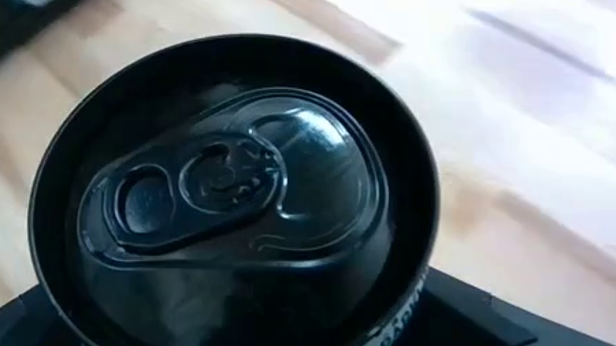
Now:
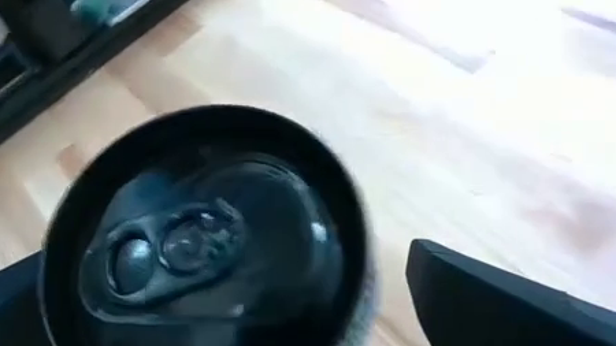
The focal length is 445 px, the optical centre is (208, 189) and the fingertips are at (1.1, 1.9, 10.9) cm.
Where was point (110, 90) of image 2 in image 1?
[31, 72]
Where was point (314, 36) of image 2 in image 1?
[231, 19]
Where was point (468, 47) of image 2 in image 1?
[377, 37]
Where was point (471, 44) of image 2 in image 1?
[384, 32]
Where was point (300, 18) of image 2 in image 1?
[219, 1]
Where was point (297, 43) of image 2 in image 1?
[216, 26]
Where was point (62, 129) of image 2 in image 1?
out of view
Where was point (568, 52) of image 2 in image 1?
[465, 49]
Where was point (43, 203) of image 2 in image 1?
out of view
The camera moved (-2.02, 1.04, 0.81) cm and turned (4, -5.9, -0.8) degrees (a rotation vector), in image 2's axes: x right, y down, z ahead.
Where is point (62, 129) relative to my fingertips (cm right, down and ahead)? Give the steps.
In image 1: out of view, so can't triangulate
Depth by eye ≈ 30.5 cm
Right of the camera = (x - centre x) × depth / focal length = (62 - 208) × 30.5 / 445 = -10.0 cm
Down from the camera = (y - centre y) × depth / focal length = (129 - 189) × 30.5 / 445 = -4.1 cm
From the fingertips = (right, down, depth) - fingertips = (-10.0, -4.1, 30.5) - (1.1, 1.9, 10.9) = (-11.1, -6.0, 19.6) cm
Is that point where the fingertips would close? no
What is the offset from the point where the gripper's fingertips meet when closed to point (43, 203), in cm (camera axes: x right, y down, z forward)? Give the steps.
In image 1: out of view, so can't triangulate
Depth by eye ≈ 27.7 cm
Right of the camera = (x - centre x) × depth / focal length = (43 - 208) × 27.7 / 445 = -10.3 cm
Down from the camera = (y - centre y) × depth / focal length = (203 - 189) × 27.7 / 445 = 0.9 cm
From the fingertips = (right, down, depth) - fingertips = (-10.3, 0.9, 27.7) - (1.1, 1.9, 10.9) = (-11.4, -1.0, 16.8) cm
Is that point where the fingertips would close? no
